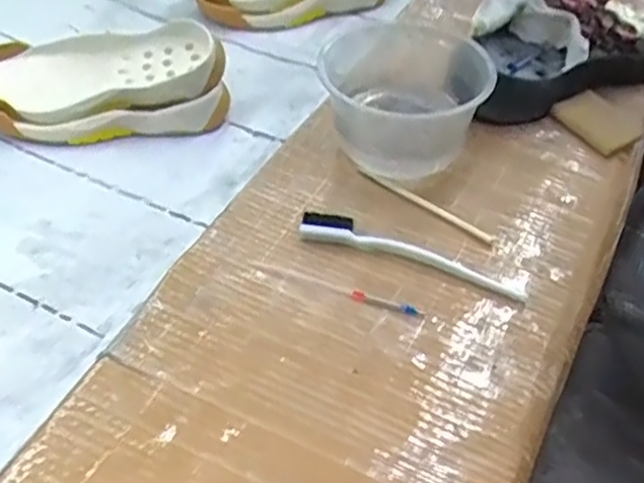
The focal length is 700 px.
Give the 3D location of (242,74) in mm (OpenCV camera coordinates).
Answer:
(-82, -174, 752)

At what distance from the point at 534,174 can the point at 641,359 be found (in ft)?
2.624

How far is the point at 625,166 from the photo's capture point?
0.604m

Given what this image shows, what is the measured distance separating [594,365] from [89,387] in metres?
1.010

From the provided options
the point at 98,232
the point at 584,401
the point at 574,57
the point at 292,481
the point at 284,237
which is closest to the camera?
the point at 292,481

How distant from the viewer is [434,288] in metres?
0.486

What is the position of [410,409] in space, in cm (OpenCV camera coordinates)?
(5.5, 10.4, 42.8)

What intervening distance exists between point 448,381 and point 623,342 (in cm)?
91.5

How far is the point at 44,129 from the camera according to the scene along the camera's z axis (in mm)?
637

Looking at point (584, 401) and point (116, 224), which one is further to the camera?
point (584, 401)

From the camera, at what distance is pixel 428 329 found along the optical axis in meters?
0.464

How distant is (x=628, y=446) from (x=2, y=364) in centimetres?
103.6

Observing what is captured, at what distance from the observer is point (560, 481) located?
111.0 cm

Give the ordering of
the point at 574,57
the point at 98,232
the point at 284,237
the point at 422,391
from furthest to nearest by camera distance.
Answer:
the point at 574,57, the point at 98,232, the point at 284,237, the point at 422,391

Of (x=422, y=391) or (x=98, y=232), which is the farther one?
(x=98, y=232)

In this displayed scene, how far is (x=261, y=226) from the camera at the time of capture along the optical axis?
0.528 metres

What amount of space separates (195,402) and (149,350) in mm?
49

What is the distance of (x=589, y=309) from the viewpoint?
1.623 feet

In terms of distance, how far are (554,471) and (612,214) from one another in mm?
709

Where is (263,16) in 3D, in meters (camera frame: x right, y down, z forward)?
(-0.065, -0.251, 0.807)

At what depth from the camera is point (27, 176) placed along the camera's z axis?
0.615 m

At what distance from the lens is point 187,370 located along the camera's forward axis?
0.438 metres

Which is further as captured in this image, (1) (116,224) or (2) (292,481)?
(1) (116,224)
